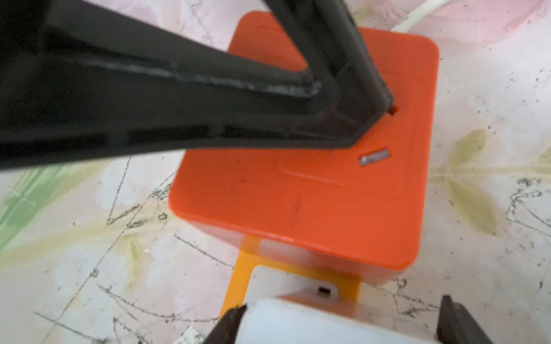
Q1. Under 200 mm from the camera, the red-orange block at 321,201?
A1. yes

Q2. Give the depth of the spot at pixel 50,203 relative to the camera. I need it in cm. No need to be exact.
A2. 22

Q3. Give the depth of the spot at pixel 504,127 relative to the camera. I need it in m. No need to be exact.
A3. 0.16

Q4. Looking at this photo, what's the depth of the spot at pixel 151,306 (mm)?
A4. 182

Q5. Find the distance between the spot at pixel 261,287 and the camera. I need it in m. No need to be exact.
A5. 0.16

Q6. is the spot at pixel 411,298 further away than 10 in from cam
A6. no

